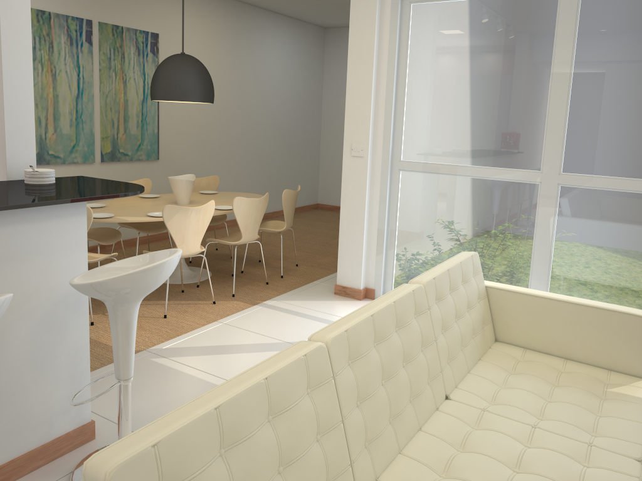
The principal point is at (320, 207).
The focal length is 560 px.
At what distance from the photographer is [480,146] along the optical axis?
4.45m

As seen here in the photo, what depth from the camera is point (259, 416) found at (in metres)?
1.39

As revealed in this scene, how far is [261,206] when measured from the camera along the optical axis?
513 cm

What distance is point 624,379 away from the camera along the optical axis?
2621 mm

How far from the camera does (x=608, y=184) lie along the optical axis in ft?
13.1

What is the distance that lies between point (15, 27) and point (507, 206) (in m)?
3.52

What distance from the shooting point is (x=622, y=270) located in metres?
4.00

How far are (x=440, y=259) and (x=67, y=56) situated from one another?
422 cm

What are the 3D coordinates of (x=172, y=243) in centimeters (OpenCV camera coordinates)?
(-184, 45, 690)

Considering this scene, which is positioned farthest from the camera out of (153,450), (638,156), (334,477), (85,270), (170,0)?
(170,0)

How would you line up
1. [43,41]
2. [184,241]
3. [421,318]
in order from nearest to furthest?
[421,318] → [184,241] → [43,41]

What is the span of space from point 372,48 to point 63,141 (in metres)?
3.33

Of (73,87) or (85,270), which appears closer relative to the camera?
(85,270)

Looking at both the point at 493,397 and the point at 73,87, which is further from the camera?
the point at 73,87

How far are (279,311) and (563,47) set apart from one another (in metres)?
2.98

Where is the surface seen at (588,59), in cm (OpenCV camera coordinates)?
(191, -106, 397)

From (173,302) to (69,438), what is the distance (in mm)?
2172

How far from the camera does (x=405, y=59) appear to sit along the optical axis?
15.4 feet

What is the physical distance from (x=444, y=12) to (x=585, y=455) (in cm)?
351

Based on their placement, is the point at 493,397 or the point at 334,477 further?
the point at 493,397

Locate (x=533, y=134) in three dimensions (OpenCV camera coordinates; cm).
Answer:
(162, -55, 423)

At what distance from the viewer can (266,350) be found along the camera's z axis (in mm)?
3832

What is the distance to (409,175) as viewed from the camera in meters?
4.80
